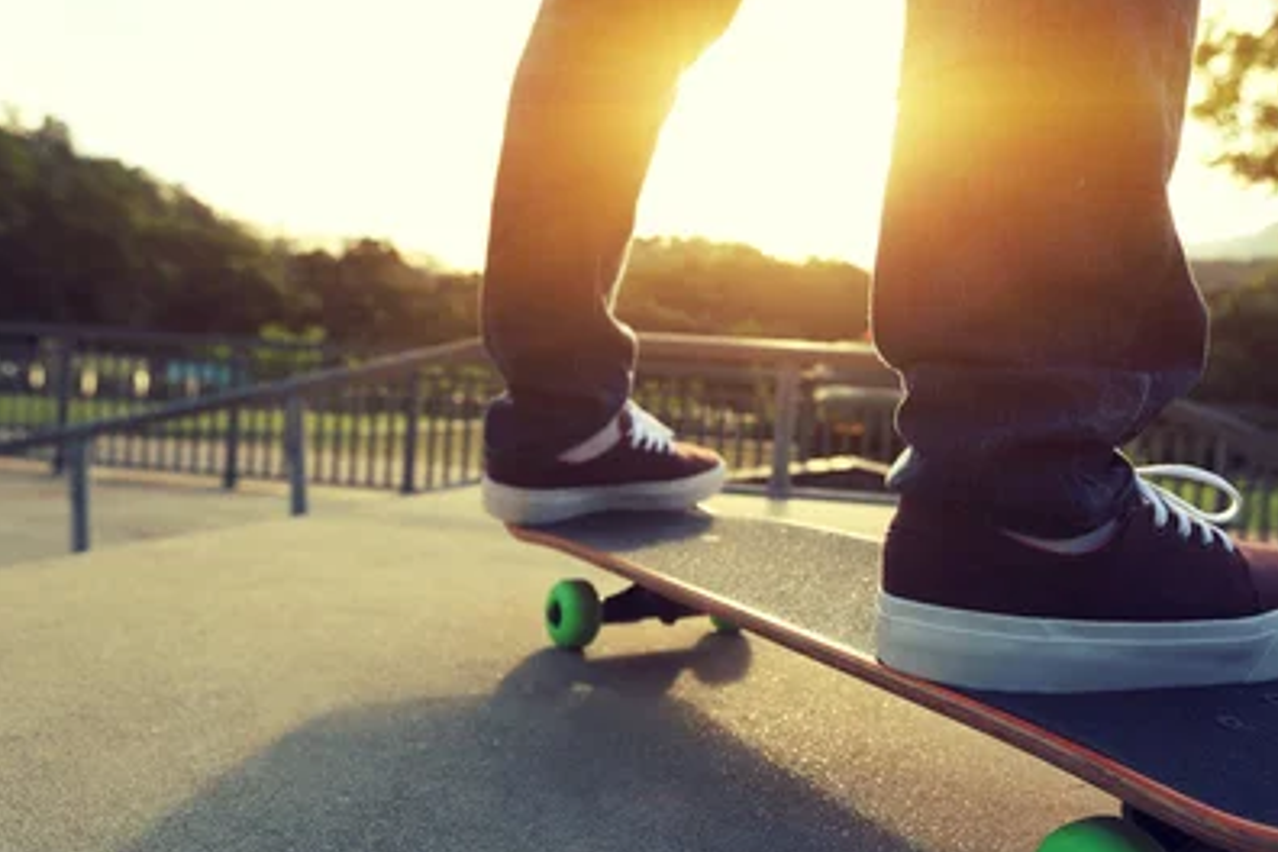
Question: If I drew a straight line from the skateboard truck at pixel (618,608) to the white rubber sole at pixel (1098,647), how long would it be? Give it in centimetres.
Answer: Just about 61 cm.

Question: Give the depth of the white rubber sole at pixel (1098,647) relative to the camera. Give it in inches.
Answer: About 26 in.

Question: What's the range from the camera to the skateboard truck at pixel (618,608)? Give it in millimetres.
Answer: 1157 mm or so.

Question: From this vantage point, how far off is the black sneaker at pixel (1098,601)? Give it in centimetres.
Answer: 65 cm, roughly.

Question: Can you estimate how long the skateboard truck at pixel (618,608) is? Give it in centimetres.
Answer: Roughly 18 cm at its longest.

